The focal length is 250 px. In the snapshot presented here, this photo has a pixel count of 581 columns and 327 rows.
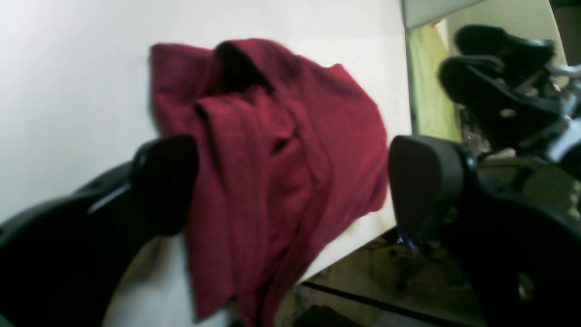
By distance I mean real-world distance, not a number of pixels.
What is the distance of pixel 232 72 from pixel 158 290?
0.13 meters

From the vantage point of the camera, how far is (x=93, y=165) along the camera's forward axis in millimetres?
112

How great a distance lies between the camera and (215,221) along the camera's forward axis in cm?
12.8

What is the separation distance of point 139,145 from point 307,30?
0.21m

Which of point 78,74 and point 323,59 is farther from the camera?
point 323,59

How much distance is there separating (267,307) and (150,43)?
170 millimetres

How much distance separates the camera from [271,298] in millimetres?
155

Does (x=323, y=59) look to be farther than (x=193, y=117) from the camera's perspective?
Yes

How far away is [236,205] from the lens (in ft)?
0.43

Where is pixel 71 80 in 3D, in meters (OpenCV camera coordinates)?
(-0.101, -0.038, 0.109)

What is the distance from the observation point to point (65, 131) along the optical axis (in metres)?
0.11

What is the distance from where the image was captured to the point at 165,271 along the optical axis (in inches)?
5.06

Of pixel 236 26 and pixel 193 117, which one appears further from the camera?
pixel 236 26

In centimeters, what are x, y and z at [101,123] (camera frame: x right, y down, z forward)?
(-9.2, -2.0, 11.6)

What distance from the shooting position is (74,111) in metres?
0.11

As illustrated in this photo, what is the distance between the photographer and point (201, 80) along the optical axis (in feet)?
0.46

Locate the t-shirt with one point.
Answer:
(281, 136)
